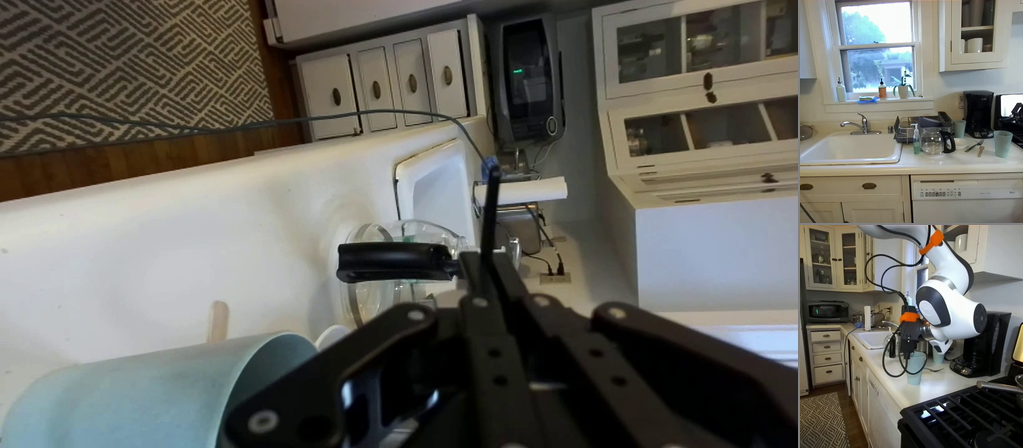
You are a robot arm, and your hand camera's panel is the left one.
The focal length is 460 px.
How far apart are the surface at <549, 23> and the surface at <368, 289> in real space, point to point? 6.2 ft.
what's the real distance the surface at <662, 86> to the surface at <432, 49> 3.3 ft.
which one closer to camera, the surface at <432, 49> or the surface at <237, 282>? The surface at <237, 282>.
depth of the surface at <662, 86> 6.6 ft.
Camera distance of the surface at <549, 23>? 6.6 ft.
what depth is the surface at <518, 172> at 5.7 ft.
